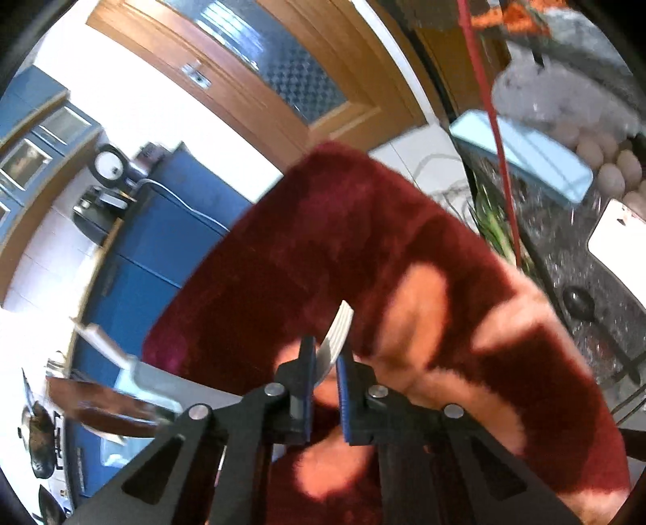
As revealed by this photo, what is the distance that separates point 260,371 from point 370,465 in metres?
0.122

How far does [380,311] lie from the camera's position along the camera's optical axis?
161 millimetres

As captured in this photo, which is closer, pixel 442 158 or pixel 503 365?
pixel 503 365

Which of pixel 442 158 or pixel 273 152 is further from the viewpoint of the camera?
pixel 273 152

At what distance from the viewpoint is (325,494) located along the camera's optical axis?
0.377ft

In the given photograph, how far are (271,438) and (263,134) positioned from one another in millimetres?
1344

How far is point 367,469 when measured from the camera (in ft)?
0.364

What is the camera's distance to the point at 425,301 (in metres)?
0.146

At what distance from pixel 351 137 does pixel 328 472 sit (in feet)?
4.471

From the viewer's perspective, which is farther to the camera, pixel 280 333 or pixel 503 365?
pixel 280 333

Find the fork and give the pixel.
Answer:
(337,337)

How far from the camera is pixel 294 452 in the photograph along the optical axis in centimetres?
14.6

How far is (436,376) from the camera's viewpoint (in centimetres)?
11.9

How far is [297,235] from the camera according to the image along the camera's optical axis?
0.244 meters

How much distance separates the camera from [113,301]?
60.0cm

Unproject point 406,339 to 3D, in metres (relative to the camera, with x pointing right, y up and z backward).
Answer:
(0.053, -0.038, -0.149)

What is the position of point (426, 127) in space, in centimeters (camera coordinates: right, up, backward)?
(56.7, 84.2, -108.6)

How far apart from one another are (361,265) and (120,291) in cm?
85.1
